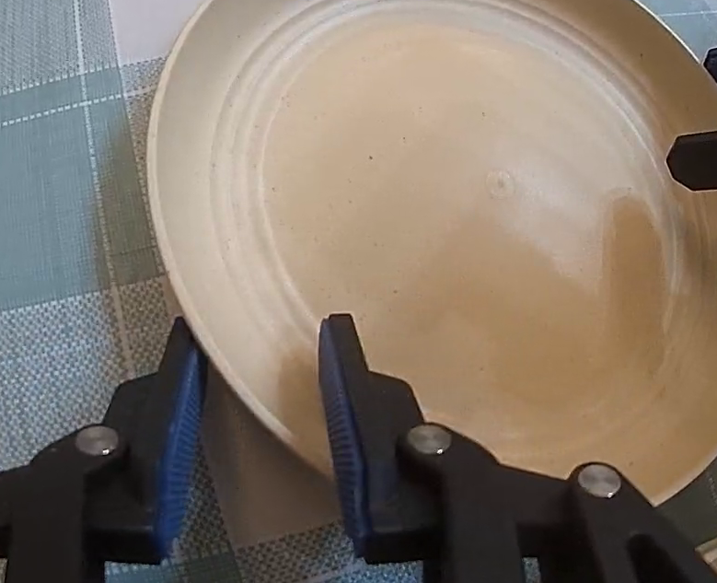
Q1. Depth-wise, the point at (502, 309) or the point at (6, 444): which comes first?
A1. the point at (6, 444)

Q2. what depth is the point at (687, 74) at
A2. 0.177 m

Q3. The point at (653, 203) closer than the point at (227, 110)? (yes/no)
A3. no

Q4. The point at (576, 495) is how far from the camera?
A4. 0.075 m

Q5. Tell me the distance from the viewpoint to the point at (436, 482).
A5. 0.079 m

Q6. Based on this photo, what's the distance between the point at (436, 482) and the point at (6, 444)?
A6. 0.105 m

